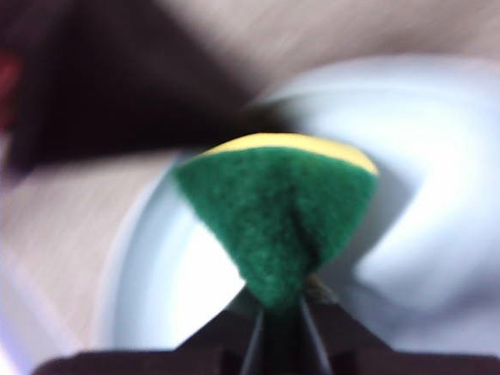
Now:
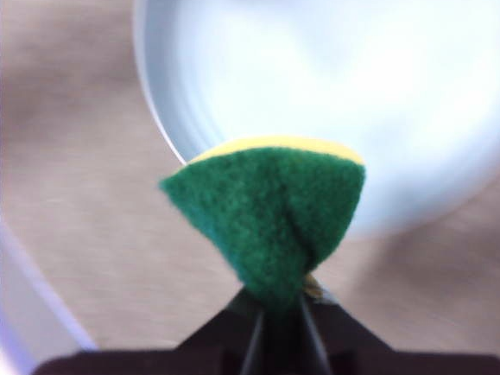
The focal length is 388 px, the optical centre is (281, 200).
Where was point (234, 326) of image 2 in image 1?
on the gripper
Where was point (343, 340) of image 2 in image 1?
on the gripper
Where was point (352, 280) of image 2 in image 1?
hidden
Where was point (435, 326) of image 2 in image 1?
hidden
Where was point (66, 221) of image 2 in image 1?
[81, 276]
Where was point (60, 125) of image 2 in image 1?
[77, 186]
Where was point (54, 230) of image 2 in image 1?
[71, 285]
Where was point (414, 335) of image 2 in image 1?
out of view
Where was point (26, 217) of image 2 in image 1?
[46, 273]
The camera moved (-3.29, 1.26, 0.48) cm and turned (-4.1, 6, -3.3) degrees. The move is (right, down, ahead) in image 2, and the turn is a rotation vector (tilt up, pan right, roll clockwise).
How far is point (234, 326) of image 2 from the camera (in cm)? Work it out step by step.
Same point in image 1: it moves with the camera, so can't triangulate
Depth ≈ 9.0 cm
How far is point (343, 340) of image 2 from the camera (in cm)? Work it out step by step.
Same point in image 1: it moves with the camera, so can't triangulate
Depth ≈ 8.5 cm
